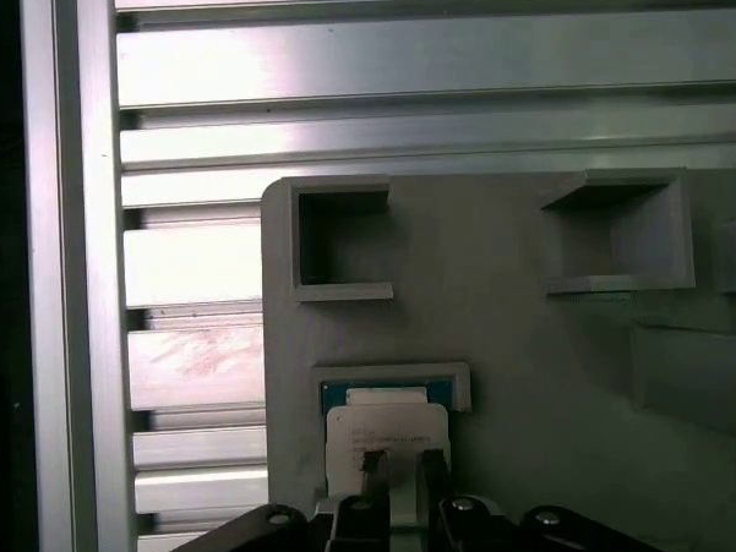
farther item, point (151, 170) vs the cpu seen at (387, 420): Point (151, 170).
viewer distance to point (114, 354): 0.190 metres.
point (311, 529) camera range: 0.105 metres.
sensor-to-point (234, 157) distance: 0.194 metres.
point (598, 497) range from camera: 0.183 metres.
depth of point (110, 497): 0.187 metres.
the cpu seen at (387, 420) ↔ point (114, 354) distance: 0.110 metres.
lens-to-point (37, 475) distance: 0.188 metres.
